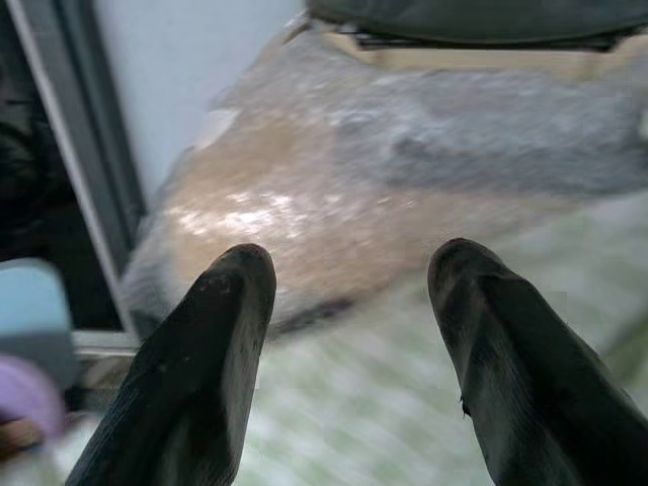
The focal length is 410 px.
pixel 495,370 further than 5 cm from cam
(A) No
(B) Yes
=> B
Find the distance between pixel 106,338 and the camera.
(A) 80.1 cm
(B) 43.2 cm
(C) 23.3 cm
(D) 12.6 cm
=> A
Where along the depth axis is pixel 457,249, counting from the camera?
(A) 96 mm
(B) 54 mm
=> A
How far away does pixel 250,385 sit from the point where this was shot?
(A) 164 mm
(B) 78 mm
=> B
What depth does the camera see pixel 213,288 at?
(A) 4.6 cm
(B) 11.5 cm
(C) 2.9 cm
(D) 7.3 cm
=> D
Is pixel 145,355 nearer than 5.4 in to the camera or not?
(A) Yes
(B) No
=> A
